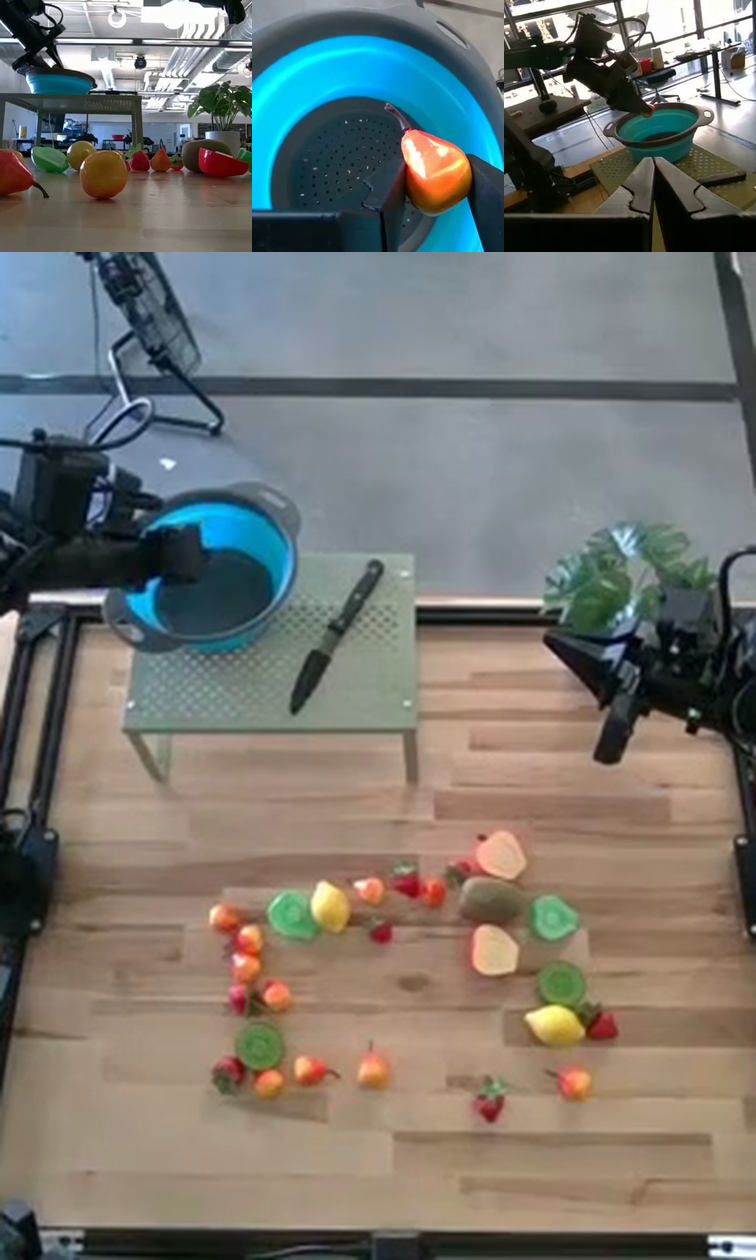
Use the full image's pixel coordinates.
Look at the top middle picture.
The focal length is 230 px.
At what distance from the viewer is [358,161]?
0.187 meters

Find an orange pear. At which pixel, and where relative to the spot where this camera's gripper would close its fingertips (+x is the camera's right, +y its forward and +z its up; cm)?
(432, 171), offset (-0.7, -2.6, 0.3)

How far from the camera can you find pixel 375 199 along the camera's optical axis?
0.211 ft

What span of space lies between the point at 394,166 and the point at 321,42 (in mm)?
96

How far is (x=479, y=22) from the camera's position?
8.000ft

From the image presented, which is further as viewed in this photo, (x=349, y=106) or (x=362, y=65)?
(x=349, y=106)

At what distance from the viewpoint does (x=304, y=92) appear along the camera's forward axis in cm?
15.7

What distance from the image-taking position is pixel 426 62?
0.587ft

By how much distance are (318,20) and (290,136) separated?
80 millimetres

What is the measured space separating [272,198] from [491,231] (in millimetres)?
128

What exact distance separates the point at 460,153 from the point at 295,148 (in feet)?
0.402

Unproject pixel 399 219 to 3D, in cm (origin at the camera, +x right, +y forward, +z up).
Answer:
(0.8, 8.7, -3.6)

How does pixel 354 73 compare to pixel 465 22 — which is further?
pixel 465 22

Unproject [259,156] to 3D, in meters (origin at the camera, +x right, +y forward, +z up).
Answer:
(-0.064, 0.134, -0.017)

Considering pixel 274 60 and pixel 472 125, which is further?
pixel 472 125

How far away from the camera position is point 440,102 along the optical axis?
7.75 inches

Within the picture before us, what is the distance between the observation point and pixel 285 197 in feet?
0.513

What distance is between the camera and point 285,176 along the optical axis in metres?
0.160
